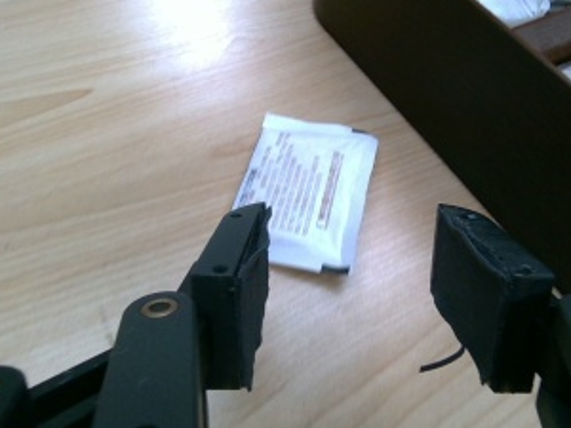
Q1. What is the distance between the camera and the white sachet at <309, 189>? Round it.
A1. 16 cm

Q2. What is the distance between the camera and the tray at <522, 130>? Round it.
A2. 13 cm

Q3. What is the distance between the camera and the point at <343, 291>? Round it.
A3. 15 cm

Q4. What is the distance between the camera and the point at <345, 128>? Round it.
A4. 18 cm

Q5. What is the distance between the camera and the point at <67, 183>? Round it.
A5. 16 cm

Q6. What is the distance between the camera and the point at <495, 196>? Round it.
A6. 16 cm

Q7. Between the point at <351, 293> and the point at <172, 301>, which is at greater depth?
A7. the point at <351, 293>

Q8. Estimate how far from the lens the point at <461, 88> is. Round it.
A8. 15 cm

